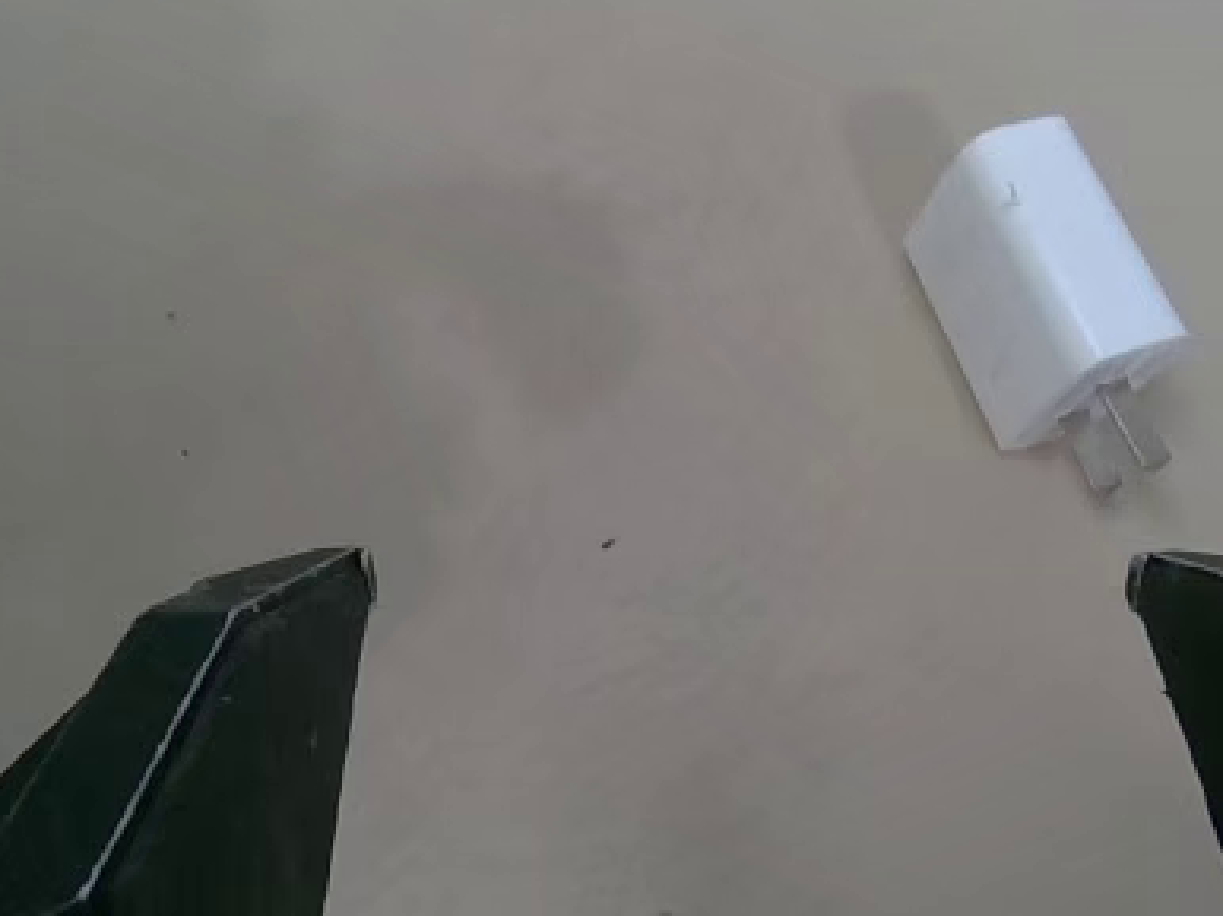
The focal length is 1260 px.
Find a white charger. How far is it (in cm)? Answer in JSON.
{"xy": [1062, 324], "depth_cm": 20.6}
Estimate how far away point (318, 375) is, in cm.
20.7
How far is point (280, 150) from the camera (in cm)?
22.2
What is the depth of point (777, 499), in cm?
21.6
